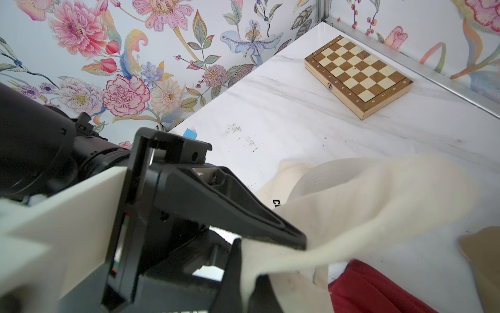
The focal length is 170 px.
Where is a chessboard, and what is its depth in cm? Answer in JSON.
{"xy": [367, 84], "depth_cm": 41.7}
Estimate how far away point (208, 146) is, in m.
0.139
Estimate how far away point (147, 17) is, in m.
0.469
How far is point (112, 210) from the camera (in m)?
0.090
